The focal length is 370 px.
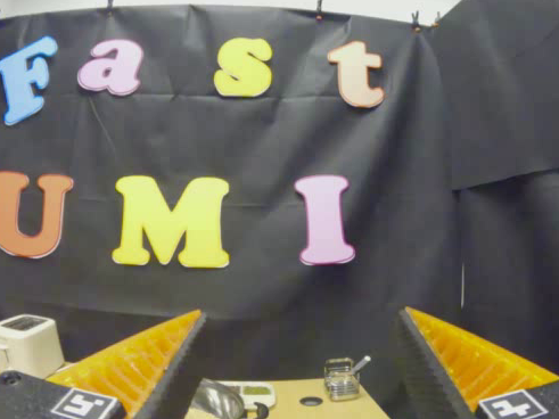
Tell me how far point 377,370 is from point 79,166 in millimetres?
1223

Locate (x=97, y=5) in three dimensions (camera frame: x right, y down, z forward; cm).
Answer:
(-80.7, -96.3, 119.4)

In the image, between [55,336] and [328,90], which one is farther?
[328,90]

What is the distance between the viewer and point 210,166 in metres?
1.147

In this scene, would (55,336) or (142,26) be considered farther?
(142,26)

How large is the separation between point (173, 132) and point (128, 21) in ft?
2.042

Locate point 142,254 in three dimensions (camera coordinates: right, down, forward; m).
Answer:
(-0.425, 0.165, 1.081)

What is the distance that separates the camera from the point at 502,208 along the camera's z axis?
0.900m

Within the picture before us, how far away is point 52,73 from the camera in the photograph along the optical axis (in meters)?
1.109

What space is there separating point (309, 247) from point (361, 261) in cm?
17.4

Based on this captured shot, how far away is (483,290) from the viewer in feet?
3.166

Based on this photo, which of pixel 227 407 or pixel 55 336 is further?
pixel 55 336

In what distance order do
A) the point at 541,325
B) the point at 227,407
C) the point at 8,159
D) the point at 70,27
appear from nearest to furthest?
the point at 227,407 < the point at 541,325 < the point at 8,159 < the point at 70,27

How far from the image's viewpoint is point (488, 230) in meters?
0.963

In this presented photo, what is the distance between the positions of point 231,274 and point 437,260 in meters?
0.657

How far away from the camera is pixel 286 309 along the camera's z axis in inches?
42.51

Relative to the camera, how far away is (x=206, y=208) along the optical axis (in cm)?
112.4

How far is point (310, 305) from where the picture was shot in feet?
3.567

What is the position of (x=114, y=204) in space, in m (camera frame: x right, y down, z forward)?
(-0.530, -0.009, 1.093)

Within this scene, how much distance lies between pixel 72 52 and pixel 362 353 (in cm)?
160.5

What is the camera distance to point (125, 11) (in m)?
1.203

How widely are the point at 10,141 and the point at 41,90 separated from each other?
24.7 centimetres

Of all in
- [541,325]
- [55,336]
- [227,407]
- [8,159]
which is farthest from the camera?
[8,159]
